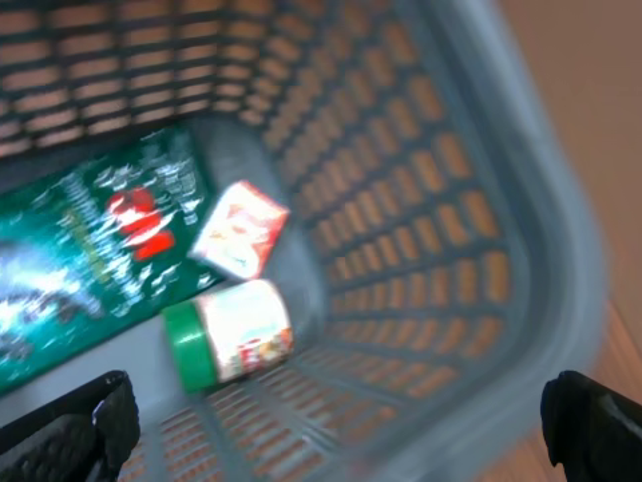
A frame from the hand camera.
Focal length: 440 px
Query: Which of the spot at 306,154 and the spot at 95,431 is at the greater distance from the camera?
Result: the spot at 306,154
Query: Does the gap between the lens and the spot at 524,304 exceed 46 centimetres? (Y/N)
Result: N
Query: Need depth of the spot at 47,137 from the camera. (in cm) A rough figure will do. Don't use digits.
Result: thirty-four centimetres
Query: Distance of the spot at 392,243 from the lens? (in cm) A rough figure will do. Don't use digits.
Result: thirty-two centimetres
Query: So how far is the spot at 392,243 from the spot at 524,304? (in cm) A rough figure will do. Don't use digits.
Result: thirteen centimetres
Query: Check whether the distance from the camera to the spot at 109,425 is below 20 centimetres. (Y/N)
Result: Y
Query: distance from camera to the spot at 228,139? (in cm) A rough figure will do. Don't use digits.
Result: forty centimetres
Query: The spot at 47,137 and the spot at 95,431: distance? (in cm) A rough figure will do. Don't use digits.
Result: thirty-two centimetres
